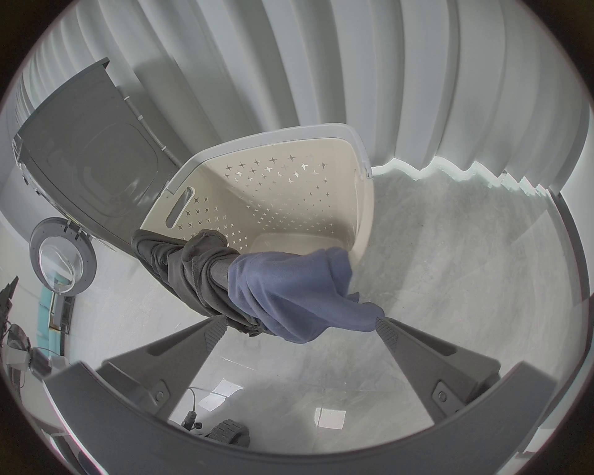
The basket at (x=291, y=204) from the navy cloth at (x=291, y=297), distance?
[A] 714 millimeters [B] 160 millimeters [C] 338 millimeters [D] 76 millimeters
C
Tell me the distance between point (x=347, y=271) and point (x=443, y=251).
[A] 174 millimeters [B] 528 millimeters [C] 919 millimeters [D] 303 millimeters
B
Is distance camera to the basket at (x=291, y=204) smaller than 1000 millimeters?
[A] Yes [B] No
A
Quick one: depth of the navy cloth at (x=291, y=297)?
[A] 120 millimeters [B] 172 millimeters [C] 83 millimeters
A
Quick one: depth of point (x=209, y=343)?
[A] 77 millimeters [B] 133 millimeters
A
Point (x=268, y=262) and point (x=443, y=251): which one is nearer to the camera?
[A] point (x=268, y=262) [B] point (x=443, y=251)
A
